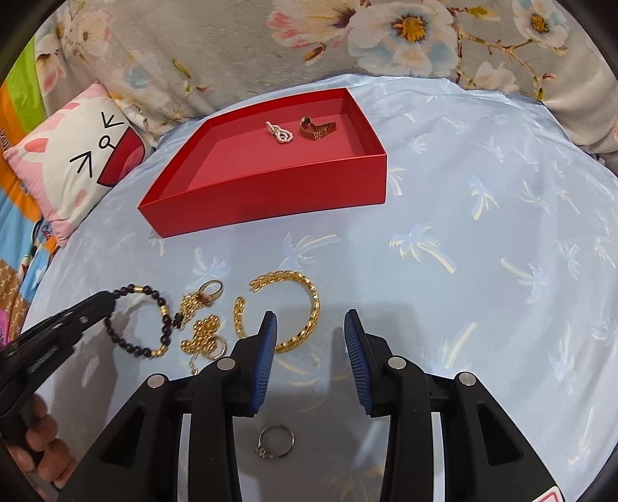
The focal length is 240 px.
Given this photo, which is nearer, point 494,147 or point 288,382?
point 288,382

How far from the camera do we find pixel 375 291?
5.99 inches

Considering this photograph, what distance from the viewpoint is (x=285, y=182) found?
0.601 ft

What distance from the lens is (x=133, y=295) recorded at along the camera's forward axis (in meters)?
0.189

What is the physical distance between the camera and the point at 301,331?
0.141 meters

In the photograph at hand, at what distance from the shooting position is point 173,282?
0.621 feet

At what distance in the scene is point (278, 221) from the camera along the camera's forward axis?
21.1 centimetres

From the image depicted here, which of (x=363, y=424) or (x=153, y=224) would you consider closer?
(x=363, y=424)

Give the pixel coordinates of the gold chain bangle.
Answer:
(293,309)

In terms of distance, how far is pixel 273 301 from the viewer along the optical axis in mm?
162

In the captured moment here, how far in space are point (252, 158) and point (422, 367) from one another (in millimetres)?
303

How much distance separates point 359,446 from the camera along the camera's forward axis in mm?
95

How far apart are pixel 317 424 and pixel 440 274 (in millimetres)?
125

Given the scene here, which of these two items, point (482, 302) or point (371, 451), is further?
point (482, 302)

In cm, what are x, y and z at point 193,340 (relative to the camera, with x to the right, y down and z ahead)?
(-8.3, 5.7, 14.9)

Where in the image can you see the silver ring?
(275,441)

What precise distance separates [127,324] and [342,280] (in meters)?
0.197

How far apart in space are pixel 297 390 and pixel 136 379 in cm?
13.3

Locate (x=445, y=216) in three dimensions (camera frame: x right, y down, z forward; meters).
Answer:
(0.115, -0.037, 0.179)
